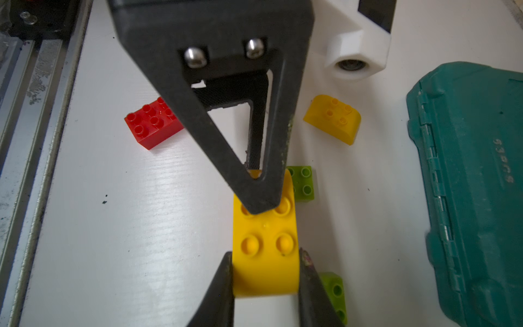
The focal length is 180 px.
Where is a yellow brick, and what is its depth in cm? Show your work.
Location: (333, 116)
Edges: (310, 104), (357, 129)
Size in pixels = √((357 - 310)² + (129 - 104)²) = 53 px
Actual size ≈ 5.8 cm
Depth = focal length × actual size / size in pixels = 180 × 5.8 / 53 = 19.7 cm
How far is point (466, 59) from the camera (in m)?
0.273
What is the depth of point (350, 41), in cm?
7.8
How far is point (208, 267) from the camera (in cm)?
16.6
